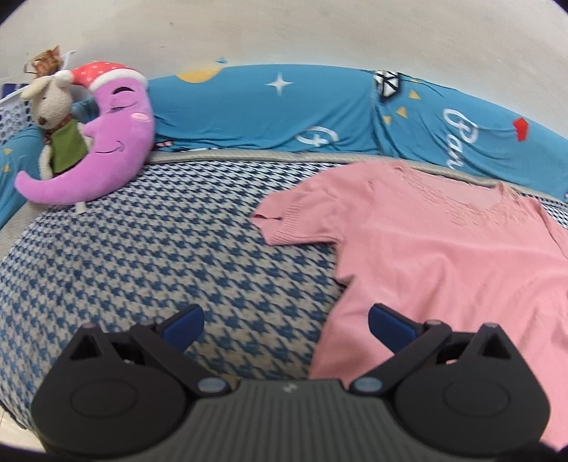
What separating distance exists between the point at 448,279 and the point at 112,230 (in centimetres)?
42.7

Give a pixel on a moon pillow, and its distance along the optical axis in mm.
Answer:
(107, 153), 342 mm

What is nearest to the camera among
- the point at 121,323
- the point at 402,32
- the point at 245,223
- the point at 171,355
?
the point at 171,355

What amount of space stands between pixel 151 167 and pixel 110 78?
220 millimetres

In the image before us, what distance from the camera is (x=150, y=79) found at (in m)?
0.455

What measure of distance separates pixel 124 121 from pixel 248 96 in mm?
232

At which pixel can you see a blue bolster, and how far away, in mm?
[266, 114], 443 mm

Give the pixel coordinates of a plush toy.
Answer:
[57, 121]

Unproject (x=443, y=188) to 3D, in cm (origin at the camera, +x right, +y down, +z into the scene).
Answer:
(25.0, -9.1, 37.1)

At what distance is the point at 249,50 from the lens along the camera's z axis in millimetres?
447

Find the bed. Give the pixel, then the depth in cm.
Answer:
(142,267), 26.6 cm

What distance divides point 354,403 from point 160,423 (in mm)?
43

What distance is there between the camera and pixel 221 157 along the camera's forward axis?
450 millimetres

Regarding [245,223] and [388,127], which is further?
[388,127]

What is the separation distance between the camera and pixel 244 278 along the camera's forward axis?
25.8 cm

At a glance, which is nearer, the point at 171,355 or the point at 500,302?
the point at 171,355

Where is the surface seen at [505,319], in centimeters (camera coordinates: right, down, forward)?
(22.2, 7.7, 19.6)

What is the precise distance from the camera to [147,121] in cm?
39.4

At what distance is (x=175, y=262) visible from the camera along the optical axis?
0.894 feet

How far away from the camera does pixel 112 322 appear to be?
8.11 inches

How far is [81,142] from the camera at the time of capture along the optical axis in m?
0.382
